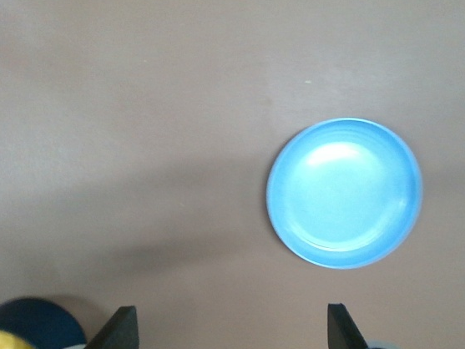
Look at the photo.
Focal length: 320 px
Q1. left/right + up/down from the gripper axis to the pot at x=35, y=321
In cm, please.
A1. left by 27.4 cm, then down by 13.8 cm

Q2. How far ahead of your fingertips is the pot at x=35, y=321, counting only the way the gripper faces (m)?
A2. 0.245 m

